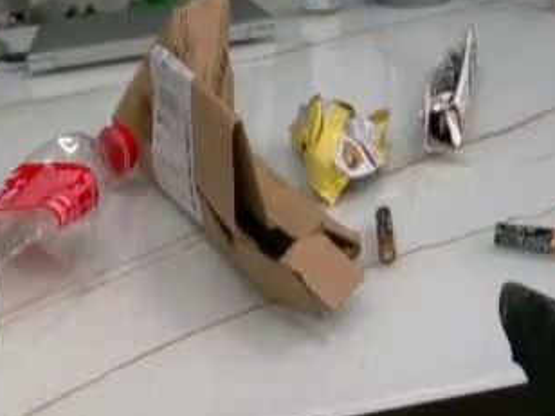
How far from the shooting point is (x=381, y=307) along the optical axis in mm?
325

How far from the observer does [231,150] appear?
0.966ft

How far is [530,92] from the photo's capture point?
1.882 ft

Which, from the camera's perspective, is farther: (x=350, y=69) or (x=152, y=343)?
(x=350, y=69)

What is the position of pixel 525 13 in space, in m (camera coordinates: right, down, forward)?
(0.302, -0.178, 0.796)

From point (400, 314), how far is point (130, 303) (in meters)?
0.149

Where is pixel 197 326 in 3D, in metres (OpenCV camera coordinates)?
(-0.044, 0.048, 0.311)

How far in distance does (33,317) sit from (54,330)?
18mm

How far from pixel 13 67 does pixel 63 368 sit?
0.531 m

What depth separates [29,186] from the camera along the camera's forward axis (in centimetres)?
35.0

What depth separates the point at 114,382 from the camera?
0.906 feet

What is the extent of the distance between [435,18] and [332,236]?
0.519 metres

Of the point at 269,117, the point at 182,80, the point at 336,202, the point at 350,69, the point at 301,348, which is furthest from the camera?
the point at 350,69

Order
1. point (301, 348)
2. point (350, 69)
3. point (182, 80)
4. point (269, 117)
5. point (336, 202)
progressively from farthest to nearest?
point (350, 69) > point (269, 117) > point (336, 202) > point (182, 80) > point (301, 348)

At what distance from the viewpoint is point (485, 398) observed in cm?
28.0

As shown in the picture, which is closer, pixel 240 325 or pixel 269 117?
pixel 240 325

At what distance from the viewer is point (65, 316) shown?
0.318 metres

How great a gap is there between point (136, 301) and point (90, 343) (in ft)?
0.121

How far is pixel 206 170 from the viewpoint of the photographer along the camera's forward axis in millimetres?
333

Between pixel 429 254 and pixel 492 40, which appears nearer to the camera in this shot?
pixel 429 254

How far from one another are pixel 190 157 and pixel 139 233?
2.54 inches

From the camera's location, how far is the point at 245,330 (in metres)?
0.309

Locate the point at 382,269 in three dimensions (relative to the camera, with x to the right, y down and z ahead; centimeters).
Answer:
(6.0, 2.7, 35.4)
